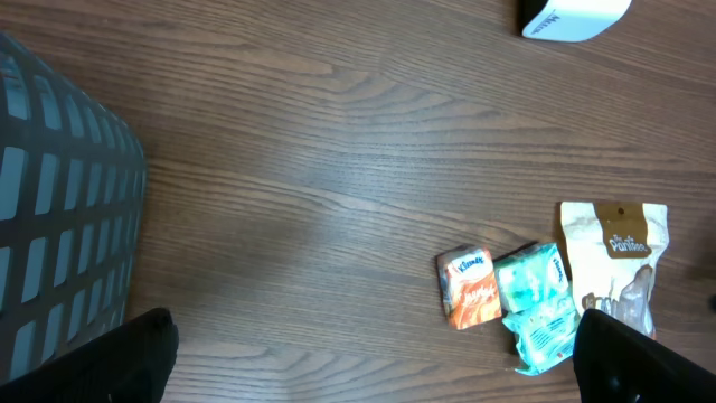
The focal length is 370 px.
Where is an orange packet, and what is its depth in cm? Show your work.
Position in the image: (468, 281)
Opposite edges: (460, 248), (475, 324)
Apparent size = √((475 - 460)² + (324 - 248)²) = 77 px
Actual size ≈ 7.8 cm
Distance from the camera = focal length × actual size / apparent size = 370 × 7.8 / 77 = 37.5 cm
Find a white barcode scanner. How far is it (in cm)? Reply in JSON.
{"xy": [557, 20], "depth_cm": 36.6}
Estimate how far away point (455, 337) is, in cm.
39.5
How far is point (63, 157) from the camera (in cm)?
16.1
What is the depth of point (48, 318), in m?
0.17
